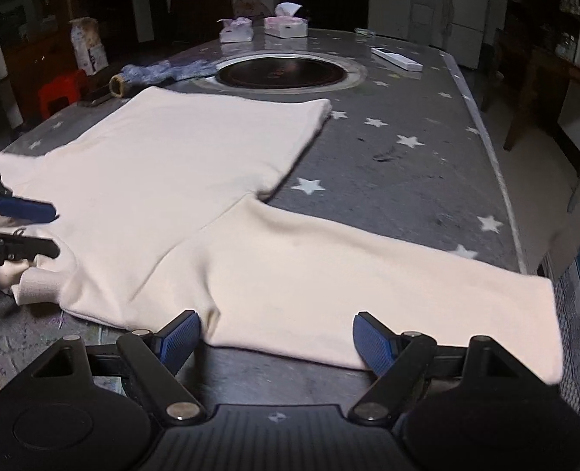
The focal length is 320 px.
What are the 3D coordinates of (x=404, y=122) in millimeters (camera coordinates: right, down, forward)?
(141, -138, 359)

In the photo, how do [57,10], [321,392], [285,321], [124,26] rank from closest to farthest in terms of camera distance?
[321,392] → [285,321] → [57,10] → [124,26]

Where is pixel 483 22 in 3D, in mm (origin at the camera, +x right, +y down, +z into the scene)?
(2566, -2787, 2913)

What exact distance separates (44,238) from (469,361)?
0.845 ft

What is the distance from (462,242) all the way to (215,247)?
0.18 meters

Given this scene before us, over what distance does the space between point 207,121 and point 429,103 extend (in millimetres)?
324

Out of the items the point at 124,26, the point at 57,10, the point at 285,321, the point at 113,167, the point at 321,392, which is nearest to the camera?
the point at 321,392

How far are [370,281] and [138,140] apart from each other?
282mm

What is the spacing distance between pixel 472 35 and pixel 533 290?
4.57 meters

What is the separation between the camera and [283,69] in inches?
21.08

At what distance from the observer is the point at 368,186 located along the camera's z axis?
0.854 ft

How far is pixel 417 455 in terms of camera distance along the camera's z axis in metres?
0.04

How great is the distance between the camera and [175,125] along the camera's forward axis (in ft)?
1.09

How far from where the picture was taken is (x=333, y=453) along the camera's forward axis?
0.04 metres

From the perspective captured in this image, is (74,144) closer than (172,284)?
No

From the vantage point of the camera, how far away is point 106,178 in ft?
0.86

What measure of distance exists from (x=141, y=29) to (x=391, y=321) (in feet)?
17.61

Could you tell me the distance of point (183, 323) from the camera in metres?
0.12

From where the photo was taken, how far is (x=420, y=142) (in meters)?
0.33

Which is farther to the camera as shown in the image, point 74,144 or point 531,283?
point 74,144

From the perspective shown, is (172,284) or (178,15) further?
(178,15)

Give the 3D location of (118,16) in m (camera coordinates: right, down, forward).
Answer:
(-2.489, -3.274, 3.400)

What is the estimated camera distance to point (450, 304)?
0.564ft
